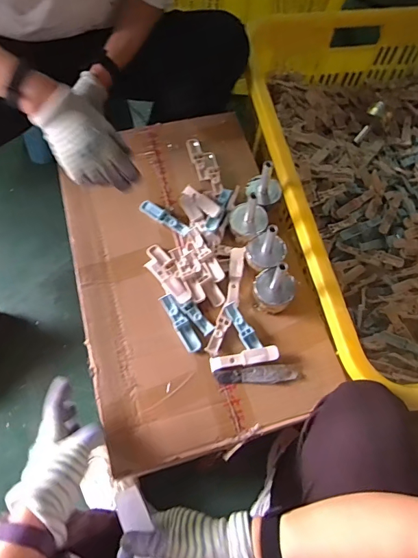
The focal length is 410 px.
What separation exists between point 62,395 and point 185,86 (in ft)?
2.015

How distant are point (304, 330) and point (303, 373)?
0.065m

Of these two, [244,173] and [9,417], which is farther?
[9,417]

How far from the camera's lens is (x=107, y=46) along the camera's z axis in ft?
2.521

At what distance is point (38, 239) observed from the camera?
1.034m

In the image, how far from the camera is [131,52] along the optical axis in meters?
0.778

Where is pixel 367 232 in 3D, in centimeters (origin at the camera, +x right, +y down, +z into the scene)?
(33.1, -9.8, 85.0)

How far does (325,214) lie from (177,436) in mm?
530

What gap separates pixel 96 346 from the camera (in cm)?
59.5

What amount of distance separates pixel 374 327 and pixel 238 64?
57.6cm

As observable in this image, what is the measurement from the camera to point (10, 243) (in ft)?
3.331

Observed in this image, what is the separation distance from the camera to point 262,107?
715mm

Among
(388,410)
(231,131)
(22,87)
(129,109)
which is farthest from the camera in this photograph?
(129,109)

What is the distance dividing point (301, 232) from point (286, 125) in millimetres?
364

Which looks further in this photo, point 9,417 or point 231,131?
point 9,417

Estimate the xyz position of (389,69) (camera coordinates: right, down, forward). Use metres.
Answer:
(0.432, -0.501, 0.975)

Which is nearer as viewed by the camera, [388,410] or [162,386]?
[388,410]

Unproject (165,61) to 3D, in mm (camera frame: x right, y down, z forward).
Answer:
(-84, -419, 784)

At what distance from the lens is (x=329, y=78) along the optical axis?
0.963 m

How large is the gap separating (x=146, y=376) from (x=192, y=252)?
0.200 meters

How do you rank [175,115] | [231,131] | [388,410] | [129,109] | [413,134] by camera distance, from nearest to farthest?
[388,410] → [231,131] → [175,115] → [413,134] → [129,109]

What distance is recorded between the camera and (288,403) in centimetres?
58.2

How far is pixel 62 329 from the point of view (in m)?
0.931
